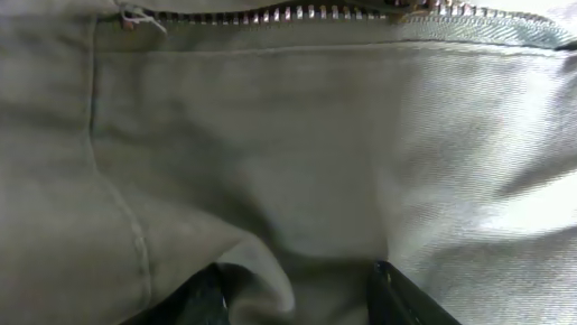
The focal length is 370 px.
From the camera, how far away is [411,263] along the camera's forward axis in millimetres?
103

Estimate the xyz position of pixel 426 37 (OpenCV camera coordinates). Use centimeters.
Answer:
(3.7, -3.4, 9.6)

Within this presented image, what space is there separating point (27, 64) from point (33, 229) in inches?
1.65

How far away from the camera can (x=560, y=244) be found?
0.350ft

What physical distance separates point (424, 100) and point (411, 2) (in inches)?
1.02

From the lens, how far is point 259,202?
0.098 m

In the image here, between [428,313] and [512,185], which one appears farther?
[512,185]

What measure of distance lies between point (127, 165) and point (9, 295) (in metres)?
0.044

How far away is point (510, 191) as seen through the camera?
0.335 feet

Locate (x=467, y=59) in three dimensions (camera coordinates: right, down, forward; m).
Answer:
(0.049, -0.028, 0.097)

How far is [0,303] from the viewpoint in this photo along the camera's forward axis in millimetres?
94

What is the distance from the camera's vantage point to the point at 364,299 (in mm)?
102

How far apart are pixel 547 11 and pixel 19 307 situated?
159 millimetres

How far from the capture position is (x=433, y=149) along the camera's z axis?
9.9 centimetres

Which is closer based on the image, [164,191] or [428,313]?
[428,313]

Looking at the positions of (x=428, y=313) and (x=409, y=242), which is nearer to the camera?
(x=428, y=313)

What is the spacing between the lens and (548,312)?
10.5cm
